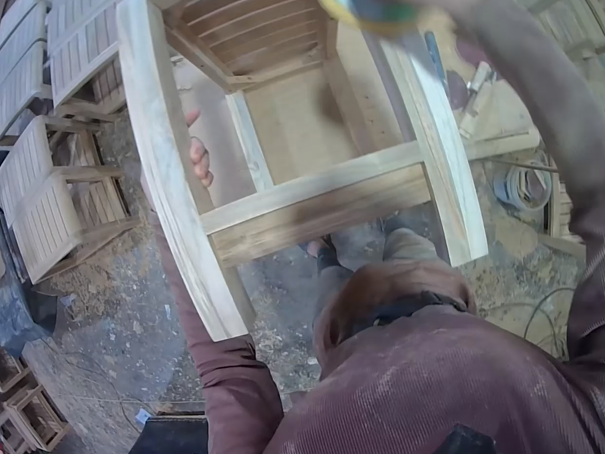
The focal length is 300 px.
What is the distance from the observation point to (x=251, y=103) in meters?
0.75

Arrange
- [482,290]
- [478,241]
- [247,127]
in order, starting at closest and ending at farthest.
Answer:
[478,241]
[247,127]
[482,290]

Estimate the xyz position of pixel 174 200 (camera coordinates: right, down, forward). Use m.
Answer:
(-0.125, -0.026, 0.275)

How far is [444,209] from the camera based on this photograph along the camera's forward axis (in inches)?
10.16

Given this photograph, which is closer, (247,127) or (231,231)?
(231,231)

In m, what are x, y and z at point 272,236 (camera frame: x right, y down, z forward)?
(-0.029, 0.009, 0.287)

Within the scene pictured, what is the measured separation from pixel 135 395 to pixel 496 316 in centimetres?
223.5

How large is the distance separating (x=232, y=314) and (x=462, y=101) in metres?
0.78

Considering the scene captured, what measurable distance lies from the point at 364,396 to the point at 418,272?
0.26 m

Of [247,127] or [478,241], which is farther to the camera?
[247,127]

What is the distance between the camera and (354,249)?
4.068 ft

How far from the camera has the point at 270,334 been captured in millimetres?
1349

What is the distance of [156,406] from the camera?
4.965 feet

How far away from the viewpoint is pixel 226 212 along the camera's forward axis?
0.896 ft

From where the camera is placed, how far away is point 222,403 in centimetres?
27.1

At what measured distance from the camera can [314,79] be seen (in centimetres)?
70.6

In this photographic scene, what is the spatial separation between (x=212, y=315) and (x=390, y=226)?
0.86 m

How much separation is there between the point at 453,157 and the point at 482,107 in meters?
0.56

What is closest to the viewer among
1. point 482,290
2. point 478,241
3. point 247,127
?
point 478,241

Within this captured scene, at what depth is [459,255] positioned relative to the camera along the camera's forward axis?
264 millimetres

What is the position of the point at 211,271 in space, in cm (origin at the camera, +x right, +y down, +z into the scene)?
(-9.0, 4.3, 28.4)

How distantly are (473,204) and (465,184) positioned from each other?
22 millimetres
